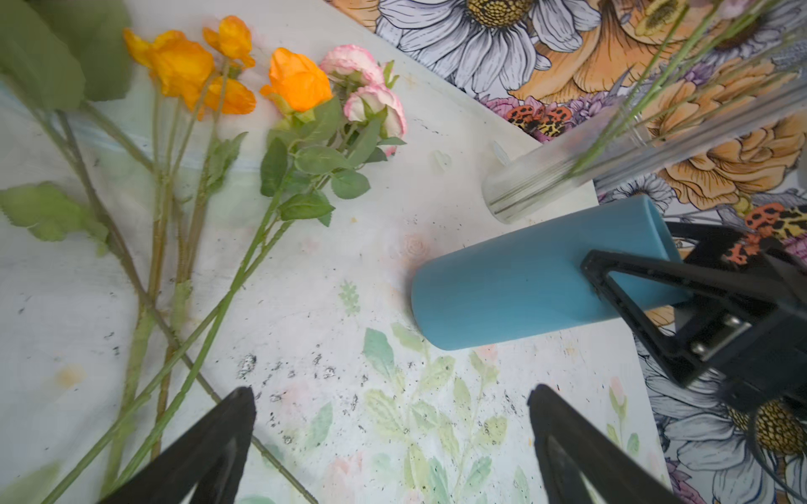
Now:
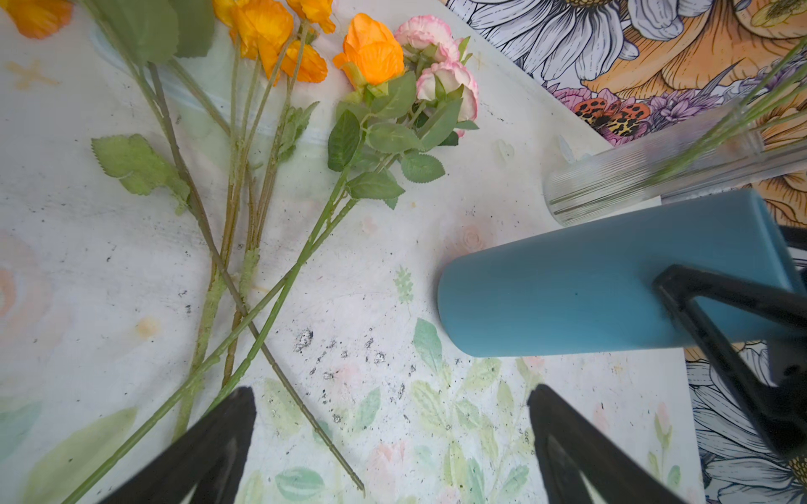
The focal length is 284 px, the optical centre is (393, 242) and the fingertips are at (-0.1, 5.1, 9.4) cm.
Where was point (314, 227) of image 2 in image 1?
[246, 252]
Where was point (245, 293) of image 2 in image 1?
[177, 327]
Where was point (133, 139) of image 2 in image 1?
[42, 187]
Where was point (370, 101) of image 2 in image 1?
[299, 127]
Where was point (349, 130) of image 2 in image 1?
[278, 156]
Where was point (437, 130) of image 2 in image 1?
[362, 149]
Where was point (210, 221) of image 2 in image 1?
[136, 259]
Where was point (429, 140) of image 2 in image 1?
[355, 158]
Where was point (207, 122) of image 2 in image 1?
[128, 162]
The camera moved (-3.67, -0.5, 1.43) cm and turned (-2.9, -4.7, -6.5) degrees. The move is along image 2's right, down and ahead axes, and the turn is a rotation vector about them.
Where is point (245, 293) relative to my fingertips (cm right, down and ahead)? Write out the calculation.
In image 1: (177, 327)
Lens distortion: small
Without the rotation = (177, 327) rotated by (2.9, 4.7, 6.5) degrees = (207, 285)
Shift in x = 207 - 245 = -38 px
Pixels from centre = 207 - 393 = -186 px
Depth = (focal length × move right - pixels from centre × move ahead) / shift = (284 × (-3.67) - (-186) × 1.43) / (-38) = (-1042.28 - (-265.98)) / (-38) = -776.3 / (-38) = 20.4 cm
Right of the camera ≈ -10.6 cm
Down from the camera ≈ 3.4 cm
Offset = (right, down, depth) - fingertips = (-10.6, 3.4, 20.4) - (-0.1, 5.1, 9.4) = (-10.5, -1.7, 11.0) cm
If I closed now, would that point be between the fingertips? no
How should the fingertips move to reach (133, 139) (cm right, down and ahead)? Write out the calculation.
In image 1: (42, 187)
Lens distortion: small
Without the rotation = (42, 187) rotated by (2.9, 4.7, 6.5) degrees = (100, 142)
Shift in x = 100 - 133 = -33 px
Pixels from centre = 100 - 393 = -293 px
Depth = (focal length × move right - pixels from centre × move ahead) / shift = (284 × (-3.67) - (-293) × 1.43) / (-33) = (-1042.28 - (-418.99)) / (-33) = -623.29 / (-33) = 18.9 cm
Right of the camera ≈ -17.4 cm
Down from the camera ≈ -6.4 cm
Offset = (right, down, depth) - fingertips = (-17.4, -6.4, 18.9) - (-0.1, 5.1, 9.4) = (-17.3, -11.5, 9.5) cm
If I closed now, would that point be between the fingertips? no
